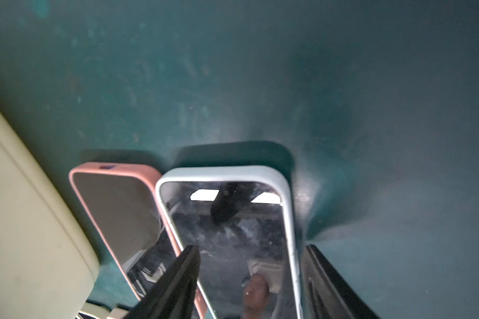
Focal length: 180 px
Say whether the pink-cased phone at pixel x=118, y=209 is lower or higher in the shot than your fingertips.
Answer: The pink-cased phone at pixel x=118, y=209 is higher in the shot.
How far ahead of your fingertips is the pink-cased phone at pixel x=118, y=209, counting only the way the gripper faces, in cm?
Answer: Still 3.3 cm.
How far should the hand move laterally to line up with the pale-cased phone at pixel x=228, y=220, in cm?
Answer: I'd say 1.0 cm left.
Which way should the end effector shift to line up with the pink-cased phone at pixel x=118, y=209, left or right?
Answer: Left.
